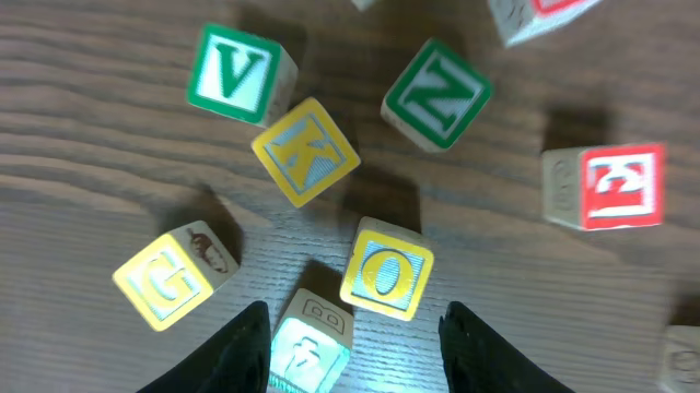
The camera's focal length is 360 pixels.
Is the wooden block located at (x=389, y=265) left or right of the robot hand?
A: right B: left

A

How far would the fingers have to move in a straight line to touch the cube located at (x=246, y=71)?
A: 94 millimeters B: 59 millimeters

A

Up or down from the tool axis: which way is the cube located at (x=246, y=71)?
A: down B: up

B

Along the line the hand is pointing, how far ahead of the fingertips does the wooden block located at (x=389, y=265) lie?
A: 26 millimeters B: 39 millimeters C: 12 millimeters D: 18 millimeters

B

